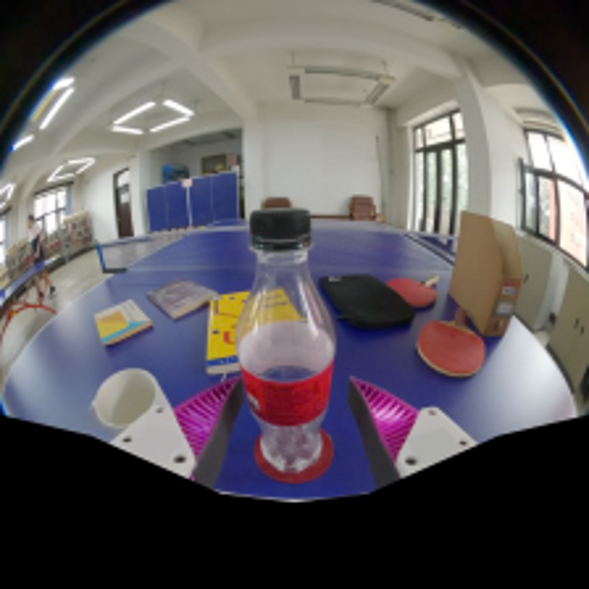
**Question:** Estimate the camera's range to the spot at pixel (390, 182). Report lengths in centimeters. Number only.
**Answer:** 536.2

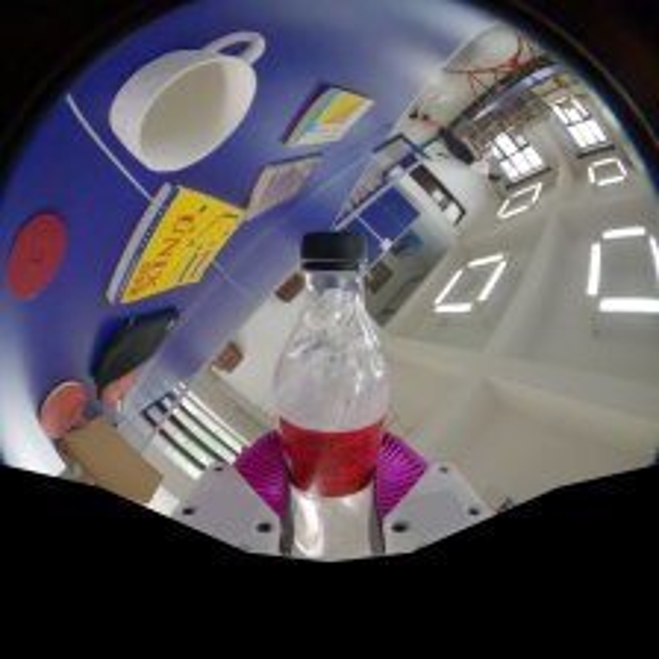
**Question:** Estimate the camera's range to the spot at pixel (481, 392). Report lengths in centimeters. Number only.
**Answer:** 264.5

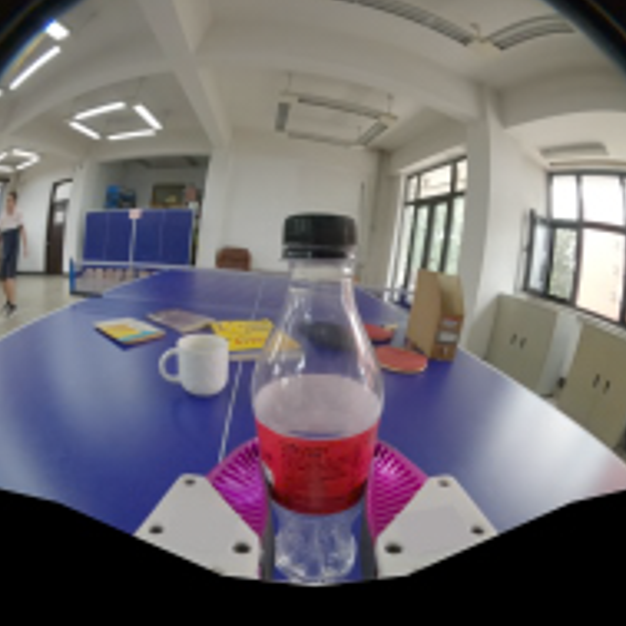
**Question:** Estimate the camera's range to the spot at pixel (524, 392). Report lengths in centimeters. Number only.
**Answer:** 60.4

